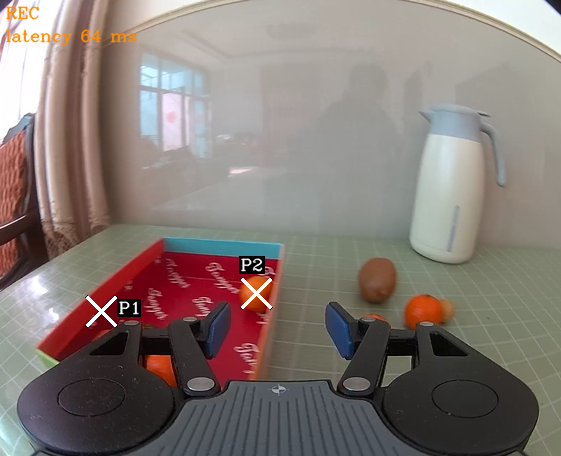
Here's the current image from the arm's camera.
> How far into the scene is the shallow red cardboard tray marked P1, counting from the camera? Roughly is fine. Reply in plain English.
The depth is 20cm.
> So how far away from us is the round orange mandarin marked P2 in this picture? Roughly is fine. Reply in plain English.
The camera is 26cm from the round orange mandarin marked P2.
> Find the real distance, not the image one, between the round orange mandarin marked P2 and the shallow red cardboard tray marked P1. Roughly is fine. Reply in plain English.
They're about 16cm apart.
